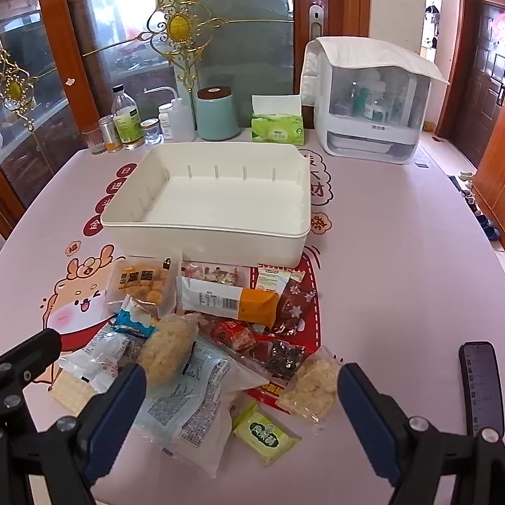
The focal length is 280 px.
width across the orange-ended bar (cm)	3.9
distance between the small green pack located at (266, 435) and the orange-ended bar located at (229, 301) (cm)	16.1
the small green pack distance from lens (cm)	27.6
